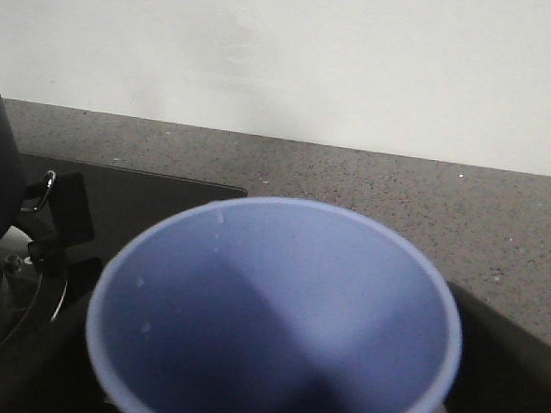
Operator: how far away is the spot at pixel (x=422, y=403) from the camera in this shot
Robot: About 9.8 cm.
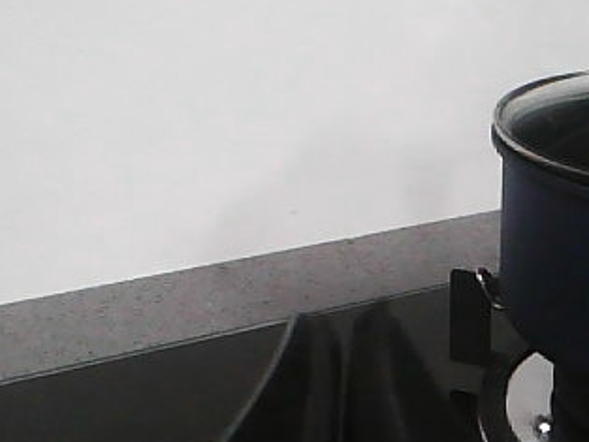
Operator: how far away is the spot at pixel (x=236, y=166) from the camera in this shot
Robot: About 58.7 cm.
